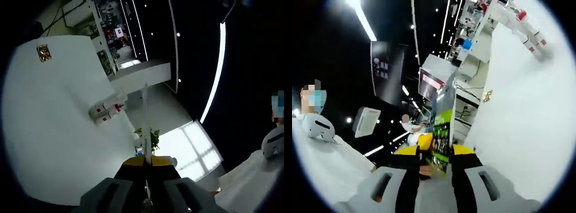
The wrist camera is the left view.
### Does the spot at pixel x=172, y=153 fall at a range of less than 4m from the camera? Write 1 for yes and 0 for no.
1

### Is distance camera to the spot at pixel x=111, y=87 smaller than 2m? Write 1 for yes and 0 for no.
1

### What's nearer the camera in this picture, the spot at pixel x=96, y=125 or the spot at pixel x=198, y=141? Use a full sentence.
In the comparison between the spot at pixel x=96, y=125 and the spot at pixel x=198, y=141, the closer to the camera is the spot at pixel x=96, y=125.

### More than 3m between the camera and the spot at pixel x=209, y=89? Write 1 for yes and 0 for no.
0

### depth from camera for the spot at pixel x=157, y=121
Round it. Use a full sentence.
The spot at pixel x=157, y=121 appears at a camera distance of 3.0m.

### Where along the depth axis is the spot at pixel x=209, y=143, counting from the camera? Round it. Use a full sentence.
Looking through the camera, the spot at pixel x=209, y=143 is about 2.3m away.

